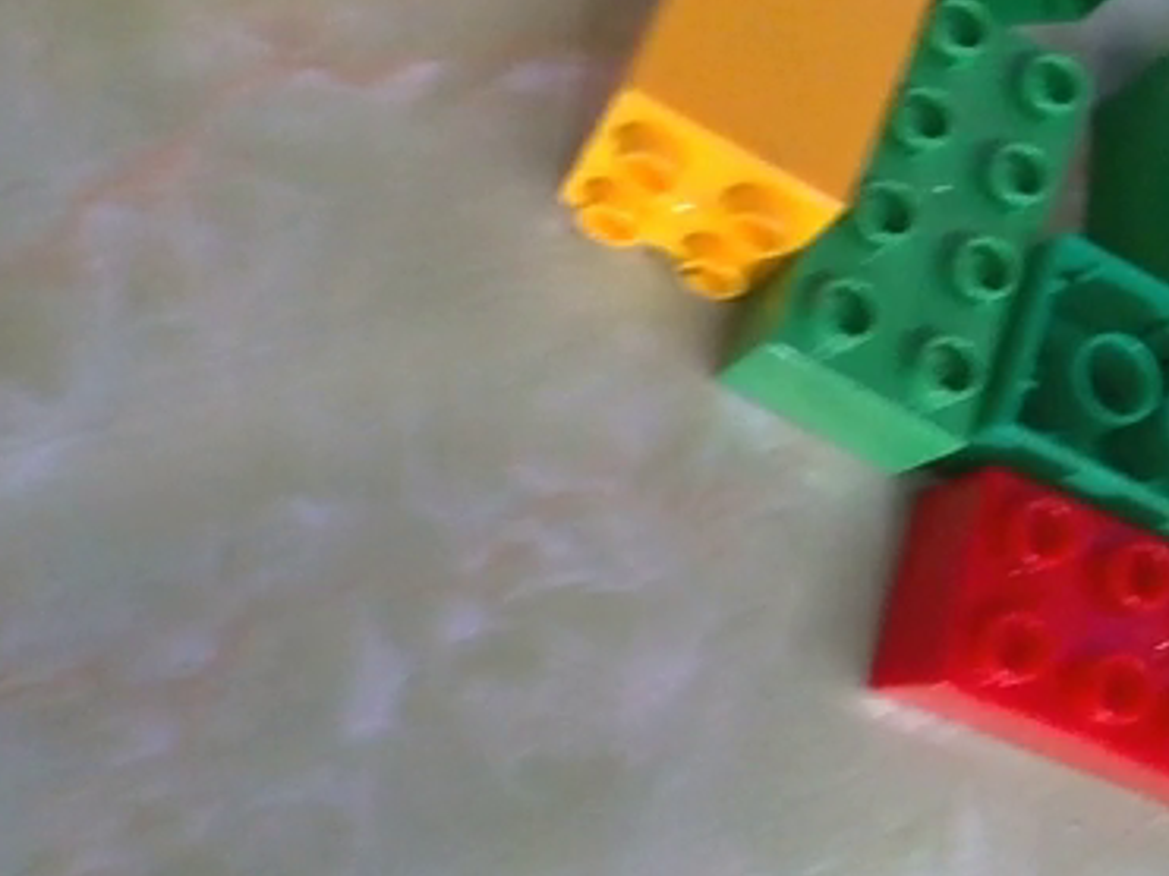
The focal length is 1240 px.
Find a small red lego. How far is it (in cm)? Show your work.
Location: (1057, 628)
Edge pixels: (1082, 766), (1168, 542)
Apparent size = sqrt((1168 - 1082)**2 + (766 - 542)**2) = 240 px
Physical size ~ 3.3 cm
Distance from the camera = focal length * physical size / apparent size = 1240 * 3.3 / 240 = 17.1 cm
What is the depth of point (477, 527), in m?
0.168
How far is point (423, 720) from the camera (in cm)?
16.2
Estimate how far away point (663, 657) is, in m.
0.172
